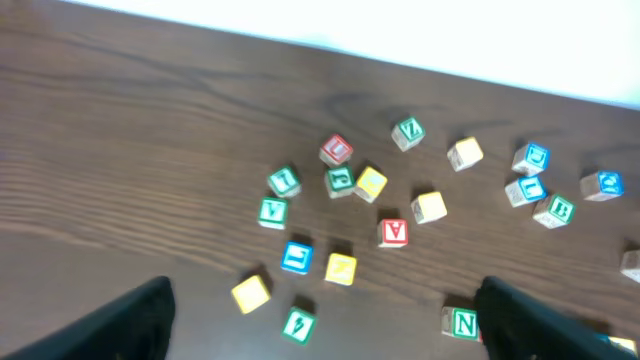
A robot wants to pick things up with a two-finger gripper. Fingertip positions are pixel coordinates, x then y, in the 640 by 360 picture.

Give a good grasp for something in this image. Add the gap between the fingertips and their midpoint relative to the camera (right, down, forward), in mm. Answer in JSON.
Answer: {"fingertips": [[387, 128], [424, 144]], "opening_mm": 56, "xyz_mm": [118, -62, 460]}

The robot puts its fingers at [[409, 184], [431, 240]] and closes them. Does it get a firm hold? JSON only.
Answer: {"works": true}

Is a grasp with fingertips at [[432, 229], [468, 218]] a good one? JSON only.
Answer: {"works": false, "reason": "slips"}

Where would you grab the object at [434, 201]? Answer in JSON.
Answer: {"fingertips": [[424, 232], [428, 189]]}

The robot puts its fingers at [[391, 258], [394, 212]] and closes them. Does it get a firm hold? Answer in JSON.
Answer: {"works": true}

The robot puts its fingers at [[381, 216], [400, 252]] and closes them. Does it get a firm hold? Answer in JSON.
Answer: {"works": true}

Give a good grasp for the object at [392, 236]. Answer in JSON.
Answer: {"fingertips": [[369, 234], [409, 235]]}

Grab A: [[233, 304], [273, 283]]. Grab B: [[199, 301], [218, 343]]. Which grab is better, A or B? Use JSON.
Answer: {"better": "A", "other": "misses"}

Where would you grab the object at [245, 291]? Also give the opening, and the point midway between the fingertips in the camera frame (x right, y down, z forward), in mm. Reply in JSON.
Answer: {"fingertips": [[234, 307], [273, 280]], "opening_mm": 53, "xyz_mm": [-79, 132, 376]}

